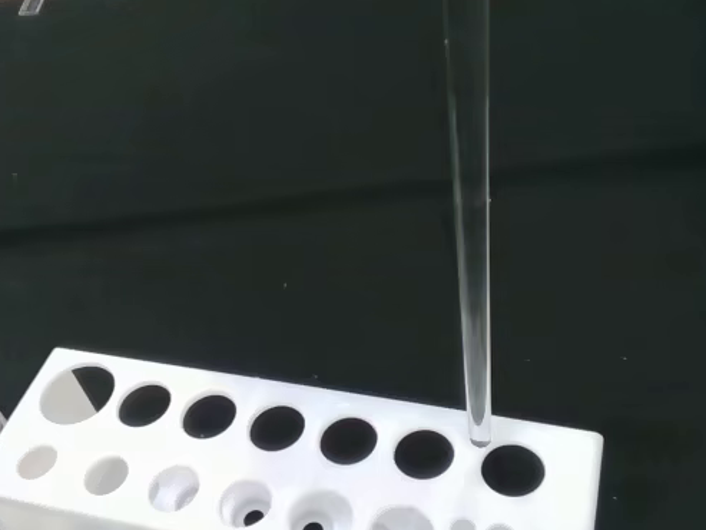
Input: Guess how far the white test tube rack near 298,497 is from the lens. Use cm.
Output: 31.3 centimeters.
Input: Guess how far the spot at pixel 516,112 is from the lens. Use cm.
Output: 59.6 centimeters.
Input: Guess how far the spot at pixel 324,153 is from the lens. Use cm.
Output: 59.0 centimeters.
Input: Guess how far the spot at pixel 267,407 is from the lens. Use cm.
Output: 34.3 centimeters.
